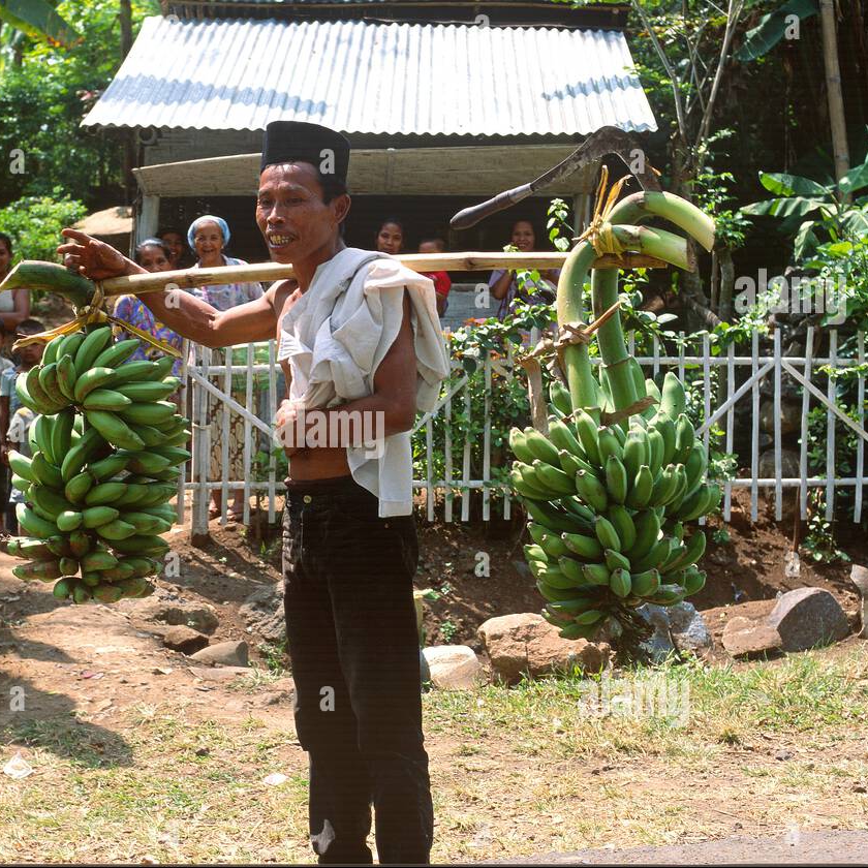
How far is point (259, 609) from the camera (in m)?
7.129
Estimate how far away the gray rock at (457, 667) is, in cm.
635.2
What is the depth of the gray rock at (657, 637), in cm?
641.8
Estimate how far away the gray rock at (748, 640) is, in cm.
655.5
